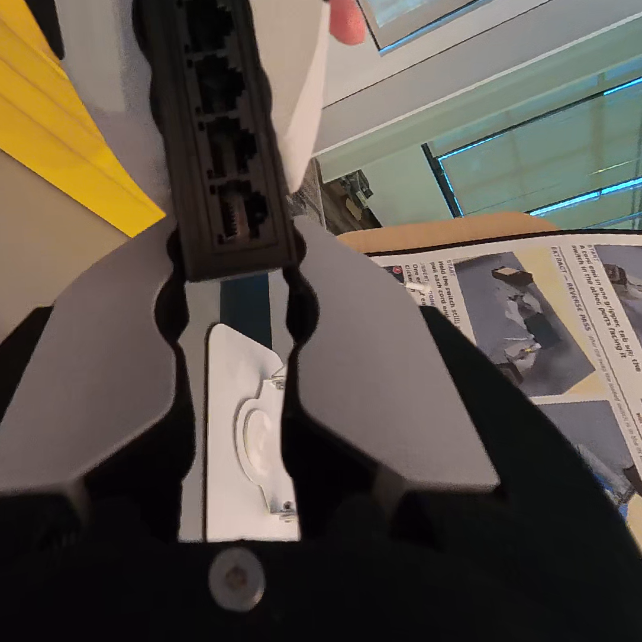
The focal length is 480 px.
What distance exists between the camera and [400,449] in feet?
0.243

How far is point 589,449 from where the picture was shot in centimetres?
39.8

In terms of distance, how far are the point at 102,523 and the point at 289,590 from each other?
2.4 cm

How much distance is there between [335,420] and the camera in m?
0.076

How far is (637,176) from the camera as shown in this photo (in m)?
5.197

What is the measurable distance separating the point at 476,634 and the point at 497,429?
3.0 cm

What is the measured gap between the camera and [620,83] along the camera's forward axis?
3978mm

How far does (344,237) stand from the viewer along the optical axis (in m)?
0.476

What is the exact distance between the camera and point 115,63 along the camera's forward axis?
0.115 metres

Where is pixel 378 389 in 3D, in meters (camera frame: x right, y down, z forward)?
(0.008, 0.010, 0.082)

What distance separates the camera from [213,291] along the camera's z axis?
522 mm

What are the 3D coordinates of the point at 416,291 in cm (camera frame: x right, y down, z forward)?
(8.0, -3.1, 44.9)

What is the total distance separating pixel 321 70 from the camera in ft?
0.432

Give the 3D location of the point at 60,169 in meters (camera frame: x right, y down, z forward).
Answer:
(-0.195, -0.113, 0.316)
